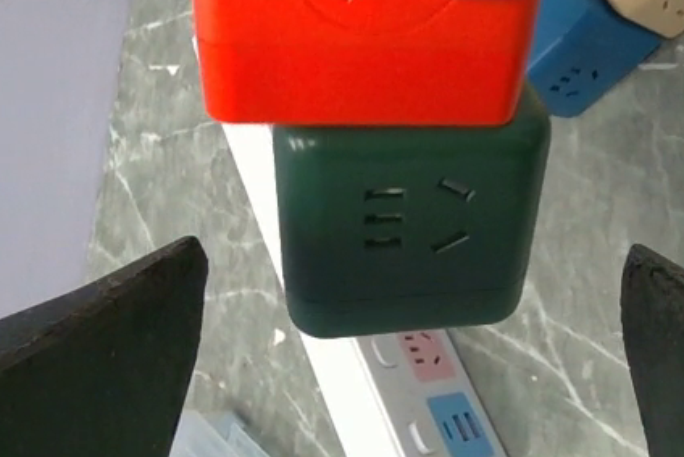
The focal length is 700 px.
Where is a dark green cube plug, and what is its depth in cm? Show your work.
Pixel: (407, 202)
Edges: (279, 227), (538, 202)
Size in pixels = sqrt((538 - 279)^2 + (227 - 202)^2) = 260 px
Real size ≈ 5.4 cm
Distance = focal length * real size / size in pixels = 700 * 5.4 / 260 = 14.5 cm
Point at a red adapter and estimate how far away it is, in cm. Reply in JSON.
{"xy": [341, 44], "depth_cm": 11.9}
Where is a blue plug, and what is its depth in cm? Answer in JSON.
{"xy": [588, 49], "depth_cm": 29.4}
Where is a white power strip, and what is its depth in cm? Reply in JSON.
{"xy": [407, 415], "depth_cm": 30.6}
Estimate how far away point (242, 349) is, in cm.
47.7
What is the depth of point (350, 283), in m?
0.150
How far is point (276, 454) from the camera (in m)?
0.443
